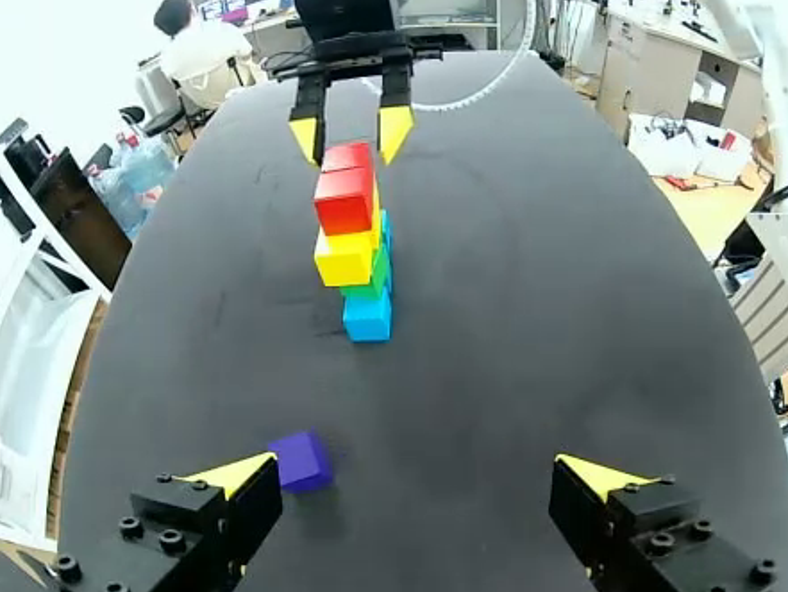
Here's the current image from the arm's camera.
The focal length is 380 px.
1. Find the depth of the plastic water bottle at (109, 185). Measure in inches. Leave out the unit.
54.7
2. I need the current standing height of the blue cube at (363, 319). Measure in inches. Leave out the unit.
1.3
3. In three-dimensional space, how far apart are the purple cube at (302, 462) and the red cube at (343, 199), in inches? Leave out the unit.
6.3
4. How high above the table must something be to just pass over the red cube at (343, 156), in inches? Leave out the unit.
4.7
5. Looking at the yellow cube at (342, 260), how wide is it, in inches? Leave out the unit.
1.4
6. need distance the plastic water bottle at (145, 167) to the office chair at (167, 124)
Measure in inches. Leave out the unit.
15.8
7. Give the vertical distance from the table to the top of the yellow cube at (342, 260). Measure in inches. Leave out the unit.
3.5
